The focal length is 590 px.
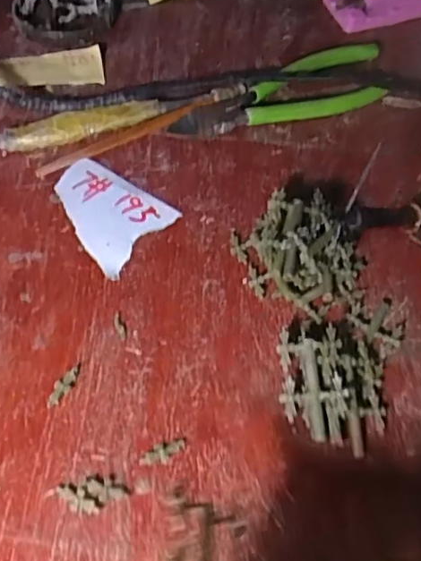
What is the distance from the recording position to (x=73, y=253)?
0.32 meters

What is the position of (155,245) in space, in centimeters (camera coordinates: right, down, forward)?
(-3.0, -1.9, 32.1)

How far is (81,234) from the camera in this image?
0.32 m

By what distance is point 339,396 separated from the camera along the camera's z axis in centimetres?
26.2

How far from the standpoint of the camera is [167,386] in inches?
11.03

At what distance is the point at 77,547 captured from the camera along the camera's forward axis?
0.24m

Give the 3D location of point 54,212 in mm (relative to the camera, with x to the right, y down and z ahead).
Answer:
(-87, -38, 330)

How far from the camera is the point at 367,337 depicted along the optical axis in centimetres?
29.3

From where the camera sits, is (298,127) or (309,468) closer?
(309,468)

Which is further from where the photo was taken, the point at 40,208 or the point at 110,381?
the point at 40,208

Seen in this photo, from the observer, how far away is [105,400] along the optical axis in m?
0.28

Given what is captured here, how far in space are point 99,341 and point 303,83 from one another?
22.0cm

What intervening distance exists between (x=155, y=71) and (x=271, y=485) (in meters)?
0.28

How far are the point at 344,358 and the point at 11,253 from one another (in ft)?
0.59

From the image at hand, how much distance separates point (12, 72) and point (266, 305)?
0.23 metres

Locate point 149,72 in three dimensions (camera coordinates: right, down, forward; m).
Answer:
(-0.042, -0.142, 0.396)

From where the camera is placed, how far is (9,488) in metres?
0.26

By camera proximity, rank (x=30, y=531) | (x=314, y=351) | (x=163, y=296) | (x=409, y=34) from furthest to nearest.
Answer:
(x=409, y=34), (x=163, y=296), (x=314, y=351), (x=30, y=531)

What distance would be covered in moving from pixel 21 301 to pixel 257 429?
13.3 centimetres

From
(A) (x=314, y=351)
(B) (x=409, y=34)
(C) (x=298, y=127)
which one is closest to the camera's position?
(A) (x=314, y=351)

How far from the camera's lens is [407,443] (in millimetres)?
271

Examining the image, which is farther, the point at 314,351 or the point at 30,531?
the point at 314,351

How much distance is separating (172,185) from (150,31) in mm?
150
